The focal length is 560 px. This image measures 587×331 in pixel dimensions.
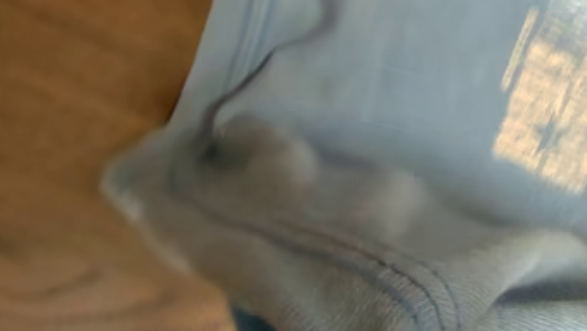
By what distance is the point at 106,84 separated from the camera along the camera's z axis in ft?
0.73

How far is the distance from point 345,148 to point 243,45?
0.06m

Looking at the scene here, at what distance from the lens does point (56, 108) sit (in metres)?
0.23

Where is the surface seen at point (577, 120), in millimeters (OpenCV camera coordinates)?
(125, -20, 234)

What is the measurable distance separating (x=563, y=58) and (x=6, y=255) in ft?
0.80

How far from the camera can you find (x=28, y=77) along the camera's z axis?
22.2 centimetres

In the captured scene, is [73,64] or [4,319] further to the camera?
[4,319]

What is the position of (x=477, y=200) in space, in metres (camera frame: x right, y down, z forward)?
(0.081, 0.015, 0.240)

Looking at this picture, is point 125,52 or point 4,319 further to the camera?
point 4,319

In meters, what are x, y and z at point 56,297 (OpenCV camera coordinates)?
(-0.096, 0.054, 0.242)

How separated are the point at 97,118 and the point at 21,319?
90 millimetres

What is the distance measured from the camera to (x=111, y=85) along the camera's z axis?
0.22 metres

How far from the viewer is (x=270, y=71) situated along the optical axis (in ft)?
0.73

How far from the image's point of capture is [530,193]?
241 millimetres

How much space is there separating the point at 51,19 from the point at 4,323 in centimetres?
12.4

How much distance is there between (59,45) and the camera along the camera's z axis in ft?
0.72

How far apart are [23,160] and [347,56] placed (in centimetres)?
13.1

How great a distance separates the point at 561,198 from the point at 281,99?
13.3 centimetres

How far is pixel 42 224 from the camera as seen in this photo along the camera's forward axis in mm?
235

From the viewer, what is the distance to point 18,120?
0.23 m
